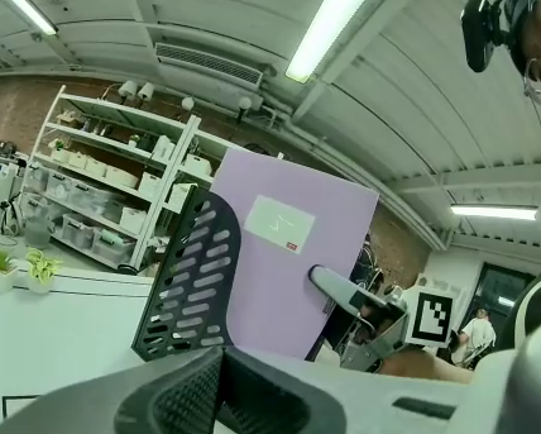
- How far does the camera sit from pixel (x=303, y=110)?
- From the viewpoint of this photo, pixel (x=303, y=110) is 239 centimeters away.
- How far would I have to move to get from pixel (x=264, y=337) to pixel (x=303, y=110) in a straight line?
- Straight-line distance, pixel (x=264, y=337) to pixel (x=303, y=110): 267 centimeters.
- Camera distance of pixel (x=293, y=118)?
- The distance from the camera to pixel (x=293, y=118) is 260 centimeters.
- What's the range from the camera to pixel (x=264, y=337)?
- Seen from the camera, pixel (x=264, y=337) lies at a depth of 23 centimeters.
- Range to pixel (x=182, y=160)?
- The distance from the camera to pixel (x=182, y=160) is 193 centimeters.
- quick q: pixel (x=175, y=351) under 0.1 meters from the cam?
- No
